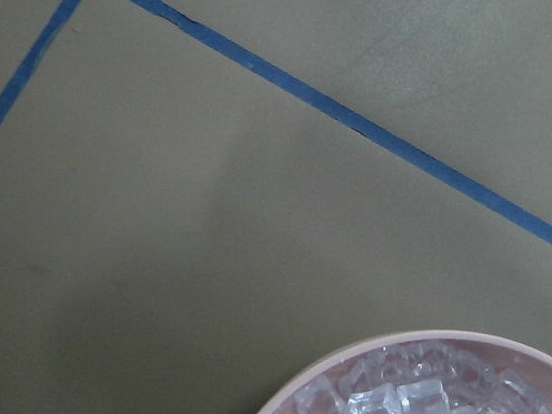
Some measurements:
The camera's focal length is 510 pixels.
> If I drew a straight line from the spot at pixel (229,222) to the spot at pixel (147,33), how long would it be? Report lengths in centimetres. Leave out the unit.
12.6
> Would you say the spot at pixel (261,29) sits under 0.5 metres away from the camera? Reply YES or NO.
YES
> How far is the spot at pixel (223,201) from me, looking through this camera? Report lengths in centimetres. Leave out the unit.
31.2
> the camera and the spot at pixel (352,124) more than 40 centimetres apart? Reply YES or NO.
NO
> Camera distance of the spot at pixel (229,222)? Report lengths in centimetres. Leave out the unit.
31.1
